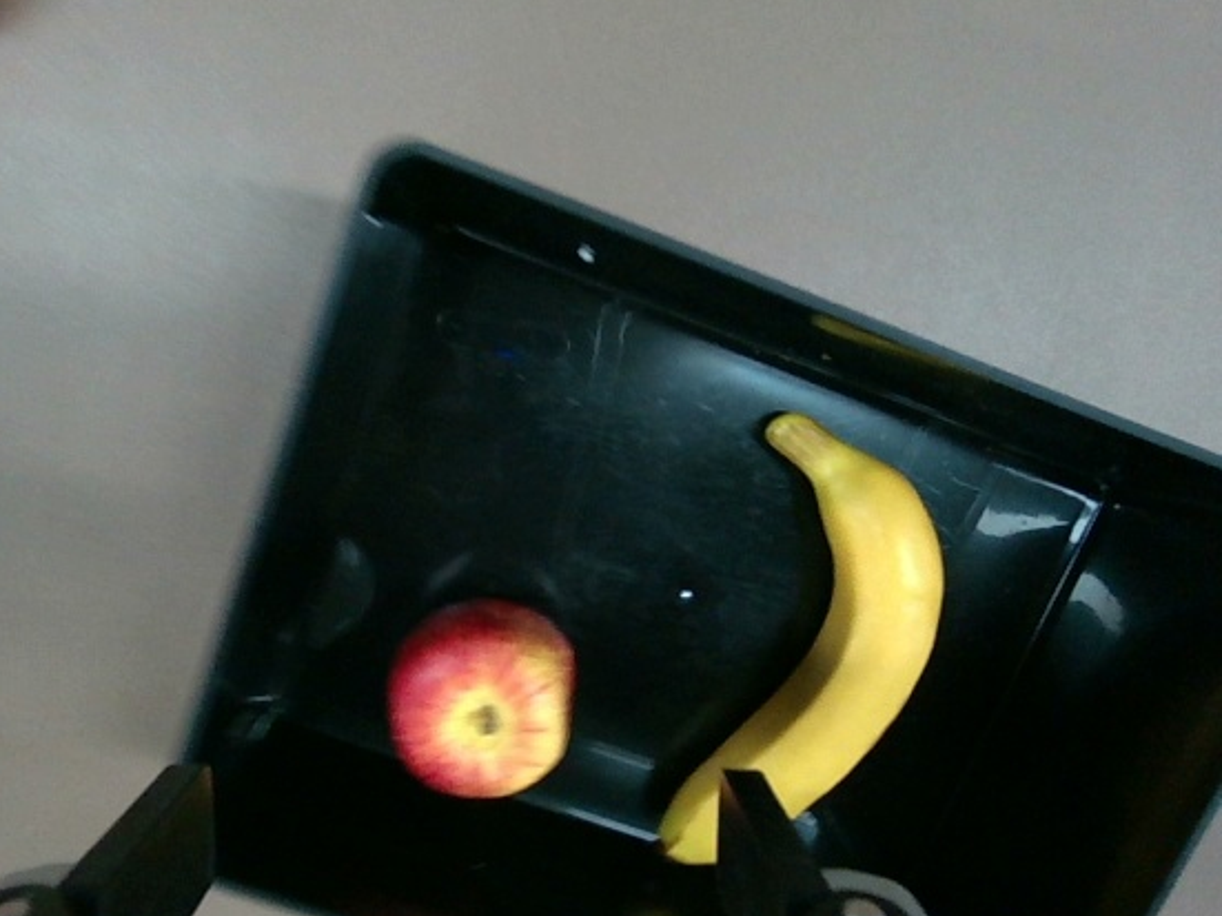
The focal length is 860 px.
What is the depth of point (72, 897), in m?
0.112
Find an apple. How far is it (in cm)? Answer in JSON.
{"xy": [484, 699], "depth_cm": 30.3}
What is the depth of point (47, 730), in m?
0.378
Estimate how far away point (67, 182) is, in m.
0.334
